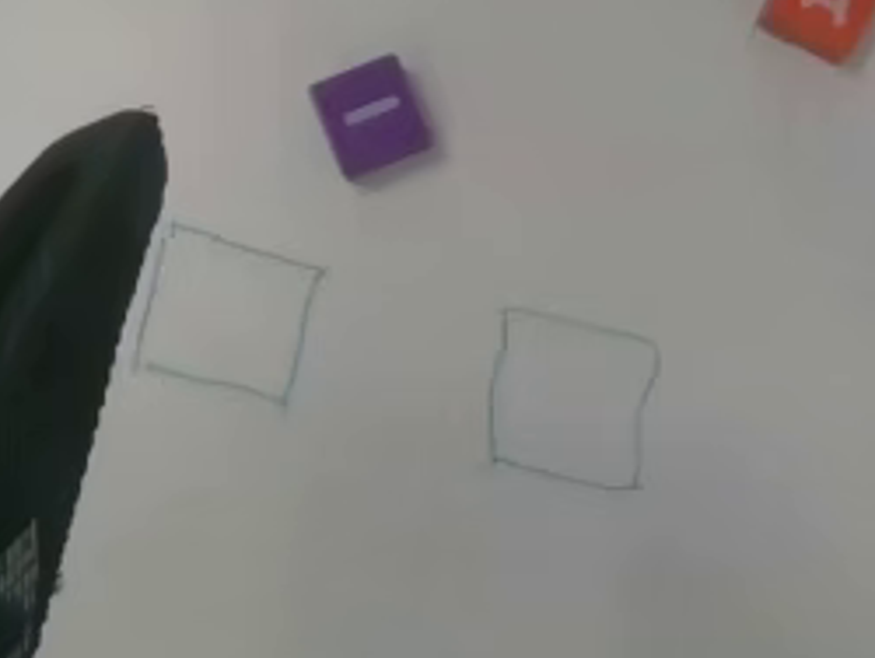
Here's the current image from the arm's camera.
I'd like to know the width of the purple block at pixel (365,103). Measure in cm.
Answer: 2.9
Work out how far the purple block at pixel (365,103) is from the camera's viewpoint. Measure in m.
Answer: 0.352
